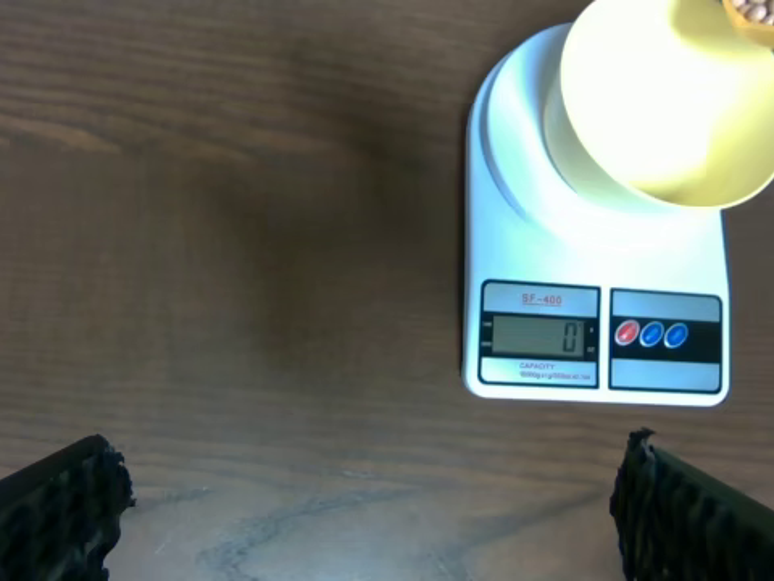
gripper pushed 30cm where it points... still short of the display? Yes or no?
no
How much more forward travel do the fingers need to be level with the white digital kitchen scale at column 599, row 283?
18.8cm
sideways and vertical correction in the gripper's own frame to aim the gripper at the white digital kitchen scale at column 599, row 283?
right 12.2cm and down 5.0cm
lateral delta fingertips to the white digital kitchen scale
right 12.2cm
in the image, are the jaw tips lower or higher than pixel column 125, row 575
higher
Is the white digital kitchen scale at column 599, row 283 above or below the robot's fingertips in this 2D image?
above
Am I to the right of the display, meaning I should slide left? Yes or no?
no
